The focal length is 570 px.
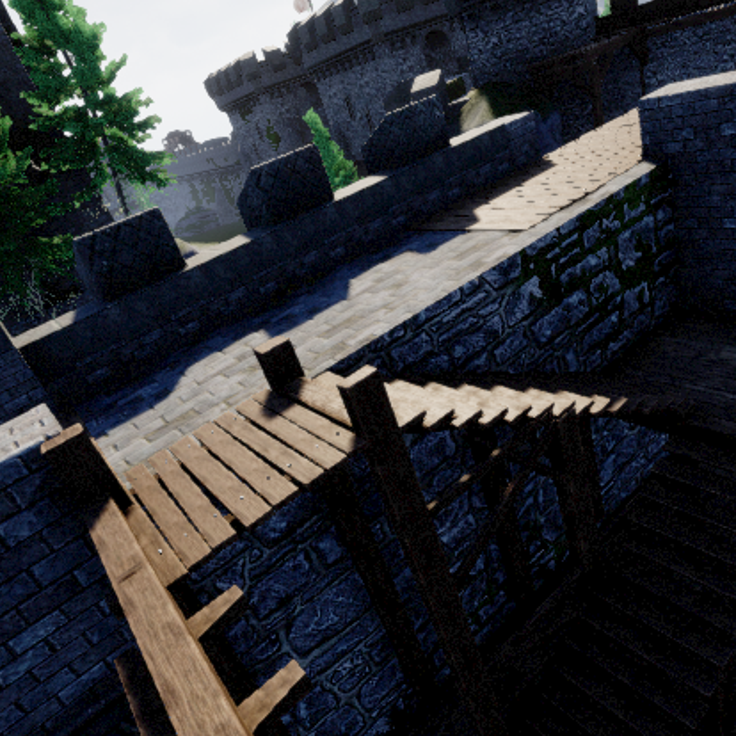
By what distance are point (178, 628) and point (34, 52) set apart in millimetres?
26188

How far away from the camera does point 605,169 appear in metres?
10.4

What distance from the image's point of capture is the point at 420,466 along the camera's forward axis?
7.85 metres

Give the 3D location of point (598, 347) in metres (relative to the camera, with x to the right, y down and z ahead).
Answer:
(3.96, -0.34, 9.68)

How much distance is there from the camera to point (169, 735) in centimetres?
292

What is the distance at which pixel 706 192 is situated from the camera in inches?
376

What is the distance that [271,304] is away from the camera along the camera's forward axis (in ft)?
32.0

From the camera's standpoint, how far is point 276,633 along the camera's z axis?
7.01 m

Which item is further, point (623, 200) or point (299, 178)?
point (299, 178)

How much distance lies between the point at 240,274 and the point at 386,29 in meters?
38.0

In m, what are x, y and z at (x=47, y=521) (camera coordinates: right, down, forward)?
(-2.72, 1.32, 4.85)

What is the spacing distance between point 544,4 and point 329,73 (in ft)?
87.4

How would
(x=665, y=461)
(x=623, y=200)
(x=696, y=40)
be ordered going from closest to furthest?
1. (x=665, y=461)
2. (x=623, y=200)
3. (x=696, y=40)

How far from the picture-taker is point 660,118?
31.4 ft

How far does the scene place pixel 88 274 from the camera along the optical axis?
874cm

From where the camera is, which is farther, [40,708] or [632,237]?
[632,237]

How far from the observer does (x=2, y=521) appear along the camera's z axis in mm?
4668

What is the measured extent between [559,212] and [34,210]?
837 inches

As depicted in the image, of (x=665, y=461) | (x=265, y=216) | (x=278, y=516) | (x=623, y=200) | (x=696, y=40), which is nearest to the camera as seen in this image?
(x=278, y=516)

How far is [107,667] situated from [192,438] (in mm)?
2339

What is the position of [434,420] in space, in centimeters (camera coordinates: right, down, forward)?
(64, 50, 536)

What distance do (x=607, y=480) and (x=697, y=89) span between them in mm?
6773

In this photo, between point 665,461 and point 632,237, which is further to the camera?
point 632,237
